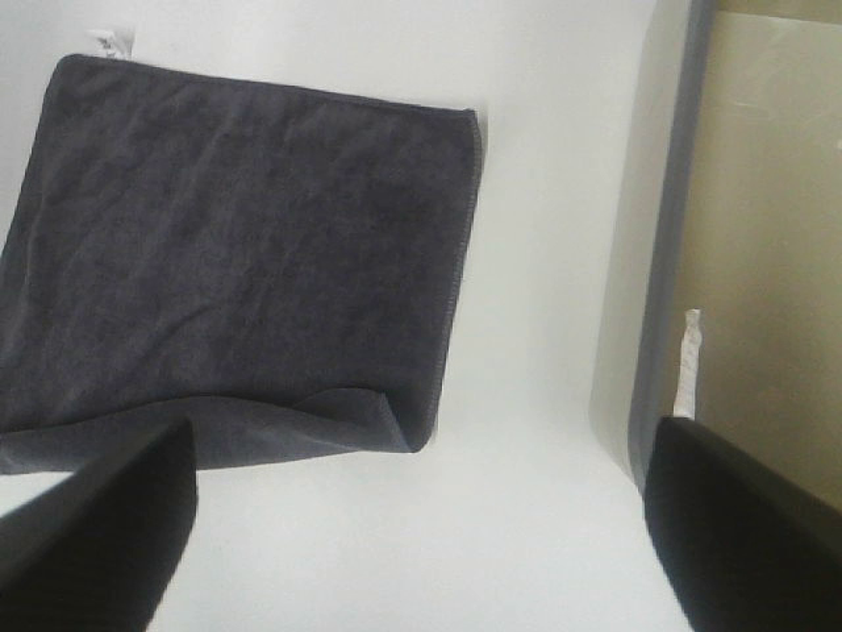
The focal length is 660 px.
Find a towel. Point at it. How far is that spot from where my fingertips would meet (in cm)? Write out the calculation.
Where the fingertips would meet: at (422, 463), depth ≈ 12.0 cm
Towel: at (250, 250), depth ≈ 47.6 cm
Forward = object depth - fingertip depth = 47.6 - 12.0 = 35.6 cm
Right of the fingertips ≈ -12.3 cm
Down from the fingertips ≈ -6.1 cm
Distance = √(forward² + right² + down²) = √(35.6² + (-12.3)² + (-6.1)²) = 38.2 cm
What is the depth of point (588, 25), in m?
0.476
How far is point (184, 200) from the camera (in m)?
0.487
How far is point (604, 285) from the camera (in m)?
0.447
